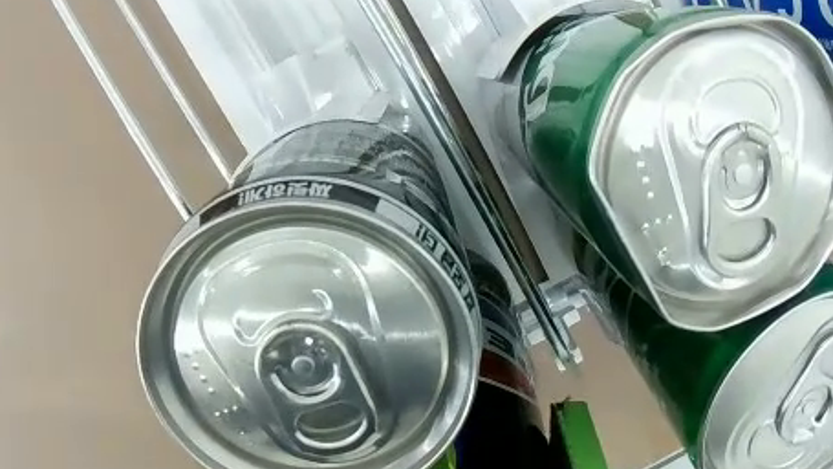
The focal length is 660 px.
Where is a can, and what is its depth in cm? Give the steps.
Pixel: (308, 343)
Opposite edges: (141, 367), (468, 273)
Apparent size = sqrt((468 - 141)**2 + (367 - 273)**2) = 340 px
Actual size ~ 5.3 cm
Distance from the camera = focal length * actual size / apparent size = 660 * 5.3 / 340 = 10.3 cm
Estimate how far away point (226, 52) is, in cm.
22.4
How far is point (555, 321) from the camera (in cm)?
24.4
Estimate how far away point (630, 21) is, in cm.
11.0
